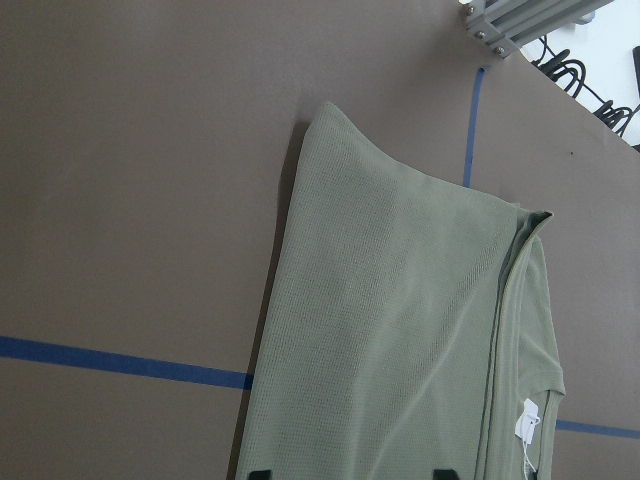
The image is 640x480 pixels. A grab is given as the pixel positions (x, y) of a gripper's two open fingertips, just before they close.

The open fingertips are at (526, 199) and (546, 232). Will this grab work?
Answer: Yes

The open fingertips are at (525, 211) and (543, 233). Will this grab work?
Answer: Yes

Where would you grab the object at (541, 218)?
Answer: [[524, 222], [539, 238]]

